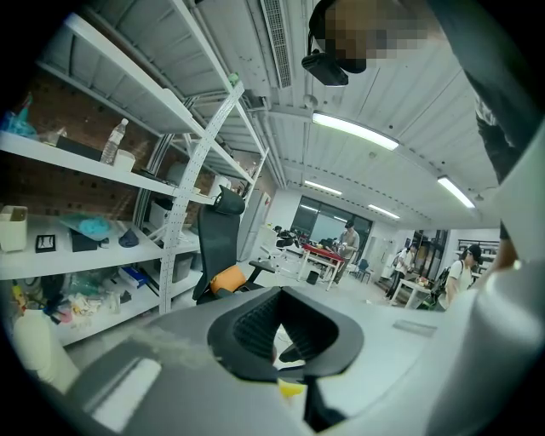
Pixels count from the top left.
deeper object, the surface at 375,218 vs the surface at 221,244: The surface at 375,218.
camera depth of the surface at 248,156: 7.8 ft.
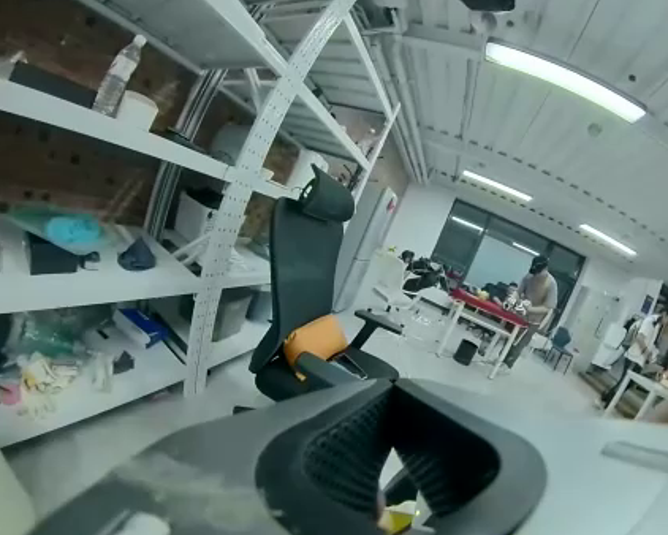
deeper object, the surface at 513,217 vs the surface at 255,165: The surface at 513,217.
camera depth of the surface at 497,129: 7.1 ft.
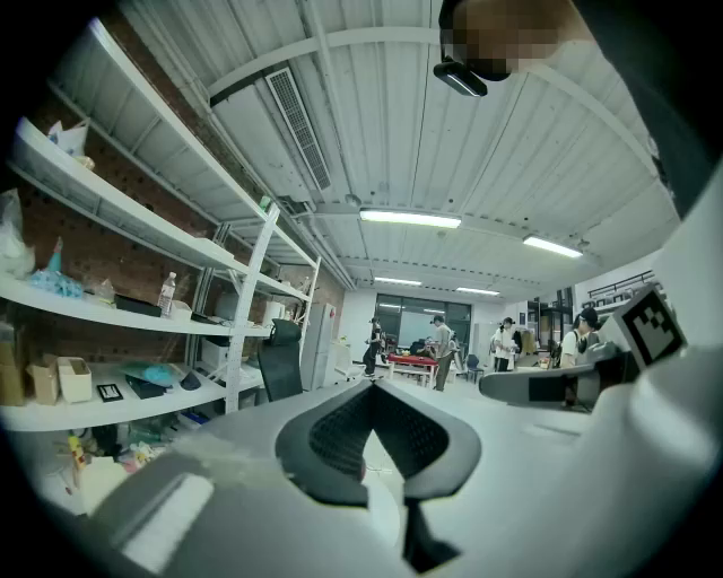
deeper object, the surface at 281,298 vs the surface at 242,216: The surface at 281,298.
camera depth of the surface at 389,199: 6.7 ft.
